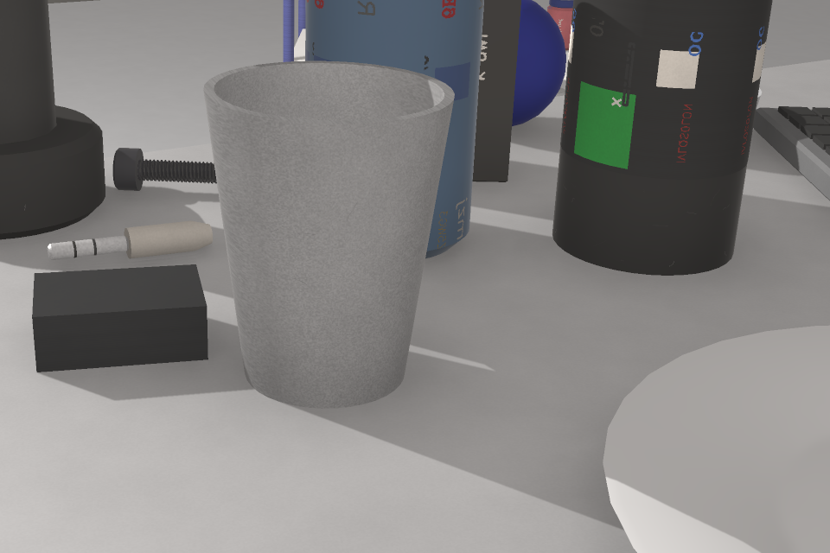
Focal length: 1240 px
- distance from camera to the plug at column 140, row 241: 47.7 centimetres
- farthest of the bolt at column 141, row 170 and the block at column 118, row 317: The bolt
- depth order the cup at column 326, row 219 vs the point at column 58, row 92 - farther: The point at column 58, row 92
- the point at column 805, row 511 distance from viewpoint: 33.0 centimetres
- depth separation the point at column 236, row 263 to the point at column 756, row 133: 32.2 centimetres
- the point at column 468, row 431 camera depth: 37.0 centimetres
